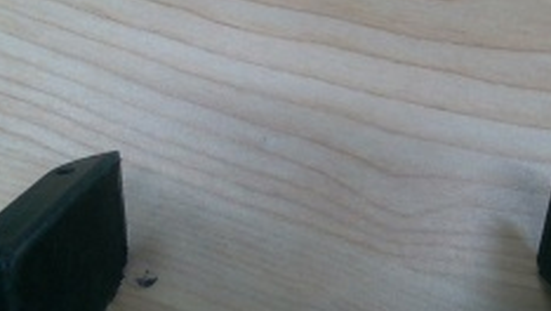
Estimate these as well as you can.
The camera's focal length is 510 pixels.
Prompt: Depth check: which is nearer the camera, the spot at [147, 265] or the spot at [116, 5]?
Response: the spot at [147, 265]

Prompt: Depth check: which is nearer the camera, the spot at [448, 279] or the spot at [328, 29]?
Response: the spot at [448, 279]

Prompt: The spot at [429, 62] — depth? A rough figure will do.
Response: 123 mm

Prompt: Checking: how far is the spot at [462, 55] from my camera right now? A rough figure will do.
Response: 124 mm

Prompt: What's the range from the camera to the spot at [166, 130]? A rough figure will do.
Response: 116 mm

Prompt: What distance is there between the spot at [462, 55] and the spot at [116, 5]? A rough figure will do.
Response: 88 mm

